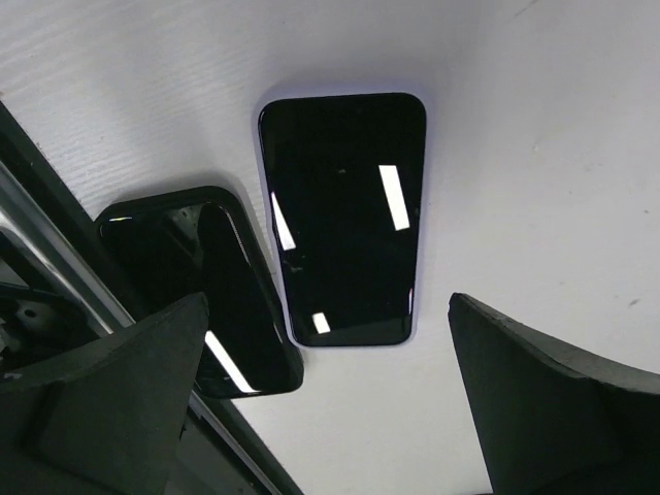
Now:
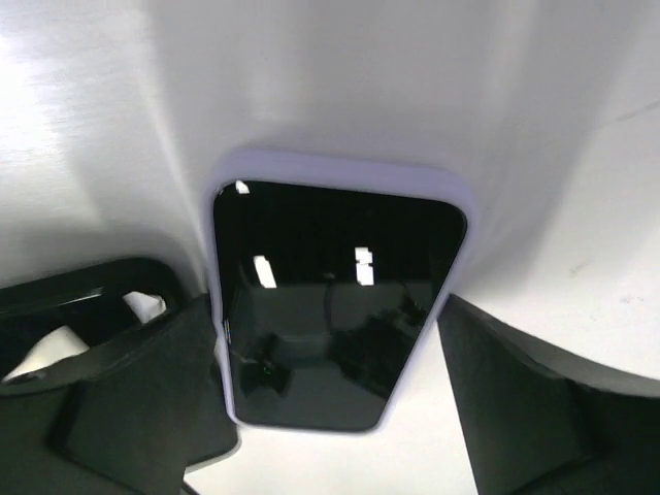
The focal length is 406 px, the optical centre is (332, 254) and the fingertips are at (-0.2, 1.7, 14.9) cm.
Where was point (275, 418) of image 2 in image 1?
[328, 338]
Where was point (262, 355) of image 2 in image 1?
[305, 259]
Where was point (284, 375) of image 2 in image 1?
[327, 282]
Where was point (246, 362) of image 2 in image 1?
[295, 270]
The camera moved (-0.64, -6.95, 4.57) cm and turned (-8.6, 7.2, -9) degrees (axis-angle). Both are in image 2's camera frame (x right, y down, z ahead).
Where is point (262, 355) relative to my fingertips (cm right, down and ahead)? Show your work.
Match in image 1: (305, 259)
Lens distortion: small
With the camera's turn undone = (305, 259) rotated by (8.6, -7.2, 9) degrees = (257, 189)
Parallax in y = 189 - 355 = -166 px
Pixels from centre = 189 - 254 = -65 px
Depth = (focal length × move down - pixels from centre × move ahead) / parallax = (406 × (-6.95) - (-65) × 4.57) / (-166) = (-2821.7 - (-297.05)) / (-166) = -2524.65 / (-166) = 15.2 cm
Right of the camera = (x - centre x) × depth / focal length = (262 - 332) × 15.2 / 406 = -2.6 cm
Down from the camera = (y - centre y) × depth / focal length = (355 - 254) × 15.2 / 406 = 3.8 cm
Offset = (right, down, depth) - fingertips = (-2.6, 3.8, 15.2) - (-0.2, 1.7, 14.9) = (-2.4, 2.1, 0.3) cm
Would closing now pinch that exact spot? maybe
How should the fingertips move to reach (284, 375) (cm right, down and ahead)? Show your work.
Match in image 1: (327, 282)
Lens distortion: small
With the camera's turn undone = (327, 282) rotated by (8.6, -7.2, 9) degrees = (276, 216)
Parallax in y = 216 - 375 = -159 px
Pixels from centre = 216 - 254 = -38 px
Depth = (focal length × move down - pixels from centre × move ahead) / parallax = (406 × (-6.95) - (-38) × 4.57) / (-159) = (-2821.7 - (-173.66)) / (-159) = -2648.04 / (-159) = 16.7 cm
Right of the camera = (x - centre x) × depth / focal length = (284 - 332) × 16.7 / 406 = -2.0 cm
Down from the camera = (y - centre y) × depth / focal length = (375 - 254) × 16.7 / 406 = 5.0 cm
Offset = (right, down, depth) - fingertips = (-2.0, 5.0, 16.7) - (-0.2, 1.7, 14.9) = (-1.8, 3.3, 1.8) cm
Would closing now pinch that exact spot? no
